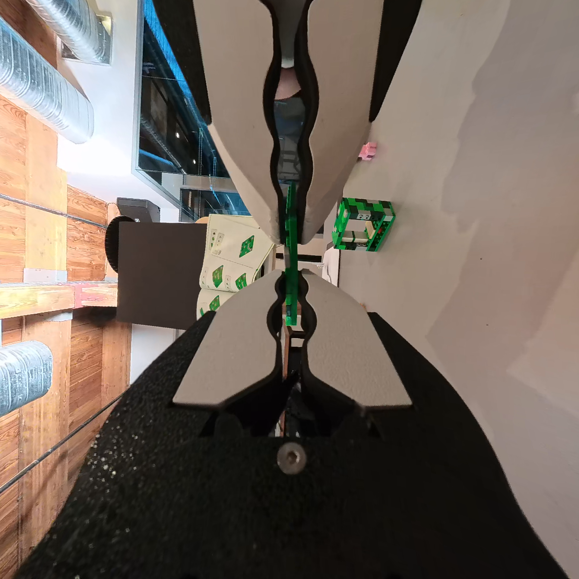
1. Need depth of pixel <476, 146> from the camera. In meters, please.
Pixel <476, 146> sits about 0.19 m away.
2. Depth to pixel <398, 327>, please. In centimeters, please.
Around 28 cm.
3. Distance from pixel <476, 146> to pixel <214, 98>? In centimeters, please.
My estimate is 20 cm.
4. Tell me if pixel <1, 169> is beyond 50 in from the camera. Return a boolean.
true
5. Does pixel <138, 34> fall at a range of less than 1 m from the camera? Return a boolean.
false
